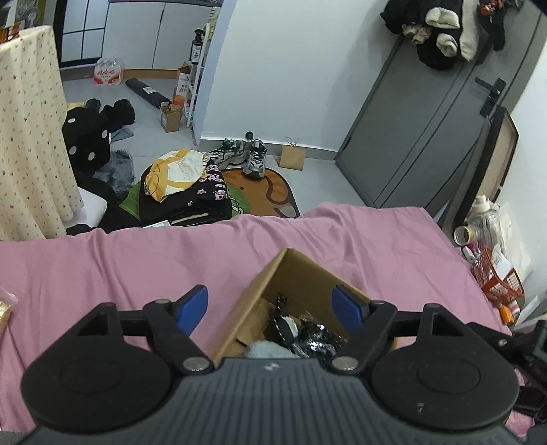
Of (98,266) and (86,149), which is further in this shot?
(86,149)

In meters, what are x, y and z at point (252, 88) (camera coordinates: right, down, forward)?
(-0.086, -0.657, 1.072)

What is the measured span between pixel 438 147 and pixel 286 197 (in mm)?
784

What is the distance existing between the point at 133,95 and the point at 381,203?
5.878 ft

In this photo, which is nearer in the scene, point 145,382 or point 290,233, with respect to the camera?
point 145,382

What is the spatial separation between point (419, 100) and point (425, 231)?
888 millimetres

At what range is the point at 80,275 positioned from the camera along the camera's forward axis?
0.237 meters

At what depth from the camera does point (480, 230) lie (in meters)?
0.598

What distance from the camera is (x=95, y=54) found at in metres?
1.603

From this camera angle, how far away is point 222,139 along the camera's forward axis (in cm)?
121.5

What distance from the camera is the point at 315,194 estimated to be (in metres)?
1.296

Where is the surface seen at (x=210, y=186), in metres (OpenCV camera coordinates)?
(-0.210, -0.142, 0.862)

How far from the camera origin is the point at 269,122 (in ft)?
4.135

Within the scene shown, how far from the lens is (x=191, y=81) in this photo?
1.247m

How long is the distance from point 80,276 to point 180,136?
3.878ft

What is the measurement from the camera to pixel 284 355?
0.196 meters

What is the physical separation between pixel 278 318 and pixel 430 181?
3.720ft

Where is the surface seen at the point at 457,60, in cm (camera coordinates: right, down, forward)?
(83.5, -74.7, 70.6)

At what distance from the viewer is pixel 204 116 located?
111.7 centimetres

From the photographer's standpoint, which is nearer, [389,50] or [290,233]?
[290,233]

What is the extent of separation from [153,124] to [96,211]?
82.5 cm

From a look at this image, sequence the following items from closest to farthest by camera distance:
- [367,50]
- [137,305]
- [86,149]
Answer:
[137,305]
[86,149]
[367,50]

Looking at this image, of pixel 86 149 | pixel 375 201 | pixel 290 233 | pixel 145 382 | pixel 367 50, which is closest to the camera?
pixel 145 382
